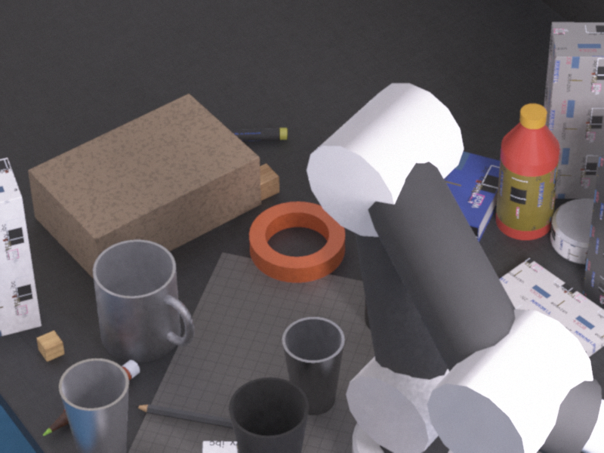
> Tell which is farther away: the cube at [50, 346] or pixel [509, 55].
pixel [509, 55]
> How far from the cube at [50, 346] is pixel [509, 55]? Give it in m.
0.77m
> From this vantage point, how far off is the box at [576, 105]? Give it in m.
2.32m
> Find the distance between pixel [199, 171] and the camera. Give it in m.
2.35m
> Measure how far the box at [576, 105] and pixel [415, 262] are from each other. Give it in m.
0.60m
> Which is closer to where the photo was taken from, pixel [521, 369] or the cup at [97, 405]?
pixel [521, 369]
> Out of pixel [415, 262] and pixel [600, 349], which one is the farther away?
pixel [600, 349]
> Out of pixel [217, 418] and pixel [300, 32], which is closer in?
pixel [217, 418]
